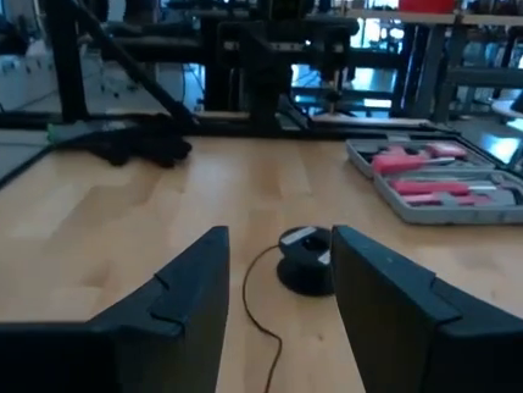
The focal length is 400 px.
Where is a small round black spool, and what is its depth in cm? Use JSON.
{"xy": [304, 242], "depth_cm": 37.3}
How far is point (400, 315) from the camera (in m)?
0.07
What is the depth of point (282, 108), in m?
0.78
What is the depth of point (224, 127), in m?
0.73
